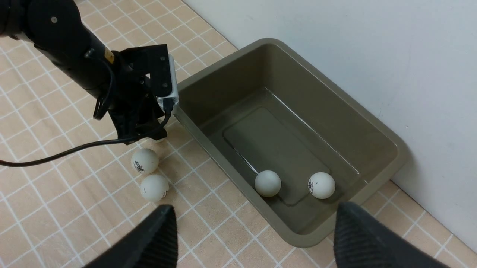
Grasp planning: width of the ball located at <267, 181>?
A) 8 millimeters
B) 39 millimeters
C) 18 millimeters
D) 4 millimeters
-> B)
